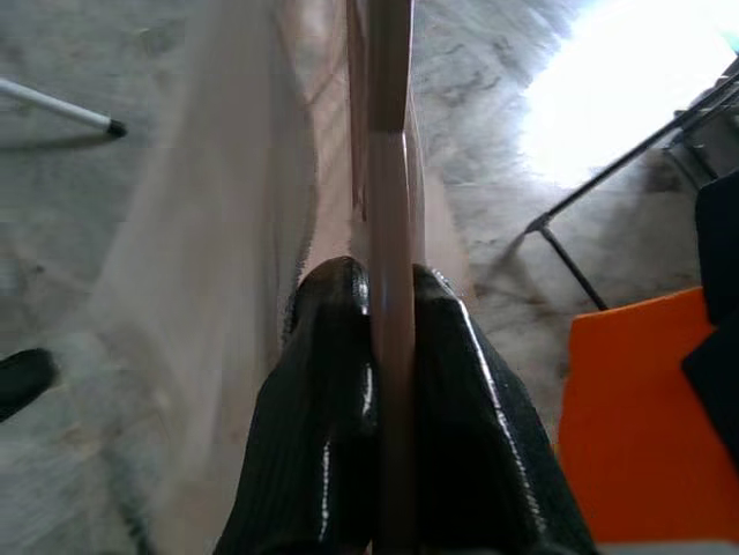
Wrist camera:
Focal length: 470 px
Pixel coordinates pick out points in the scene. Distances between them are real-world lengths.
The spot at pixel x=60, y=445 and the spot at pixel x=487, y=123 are 108.0 cm apart.
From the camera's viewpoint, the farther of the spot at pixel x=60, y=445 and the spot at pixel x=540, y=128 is the spot at pixel x=540, y=128.
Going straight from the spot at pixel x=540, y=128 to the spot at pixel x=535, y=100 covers 10.3 cm.
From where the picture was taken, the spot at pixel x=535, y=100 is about 127.9 cm away.
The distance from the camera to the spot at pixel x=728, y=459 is 52.2 cm.
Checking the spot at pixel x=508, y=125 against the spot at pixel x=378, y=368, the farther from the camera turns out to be the spot at pixel x=508, y=125.
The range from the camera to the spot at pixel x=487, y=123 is 117.2 cm.
